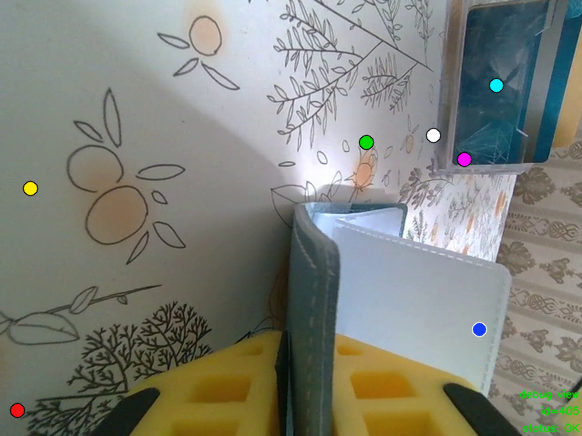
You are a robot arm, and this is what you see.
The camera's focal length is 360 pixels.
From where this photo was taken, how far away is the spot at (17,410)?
around 64 millimetres
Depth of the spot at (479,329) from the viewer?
around 121 millimetres
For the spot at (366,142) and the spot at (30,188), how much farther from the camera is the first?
around 87 millimetres
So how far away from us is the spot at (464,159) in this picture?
around 218 millimetres
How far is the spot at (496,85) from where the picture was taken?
around 194 millimetres
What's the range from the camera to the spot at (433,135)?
around 208 millimetres
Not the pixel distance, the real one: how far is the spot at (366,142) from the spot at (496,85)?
around 105 millimetres
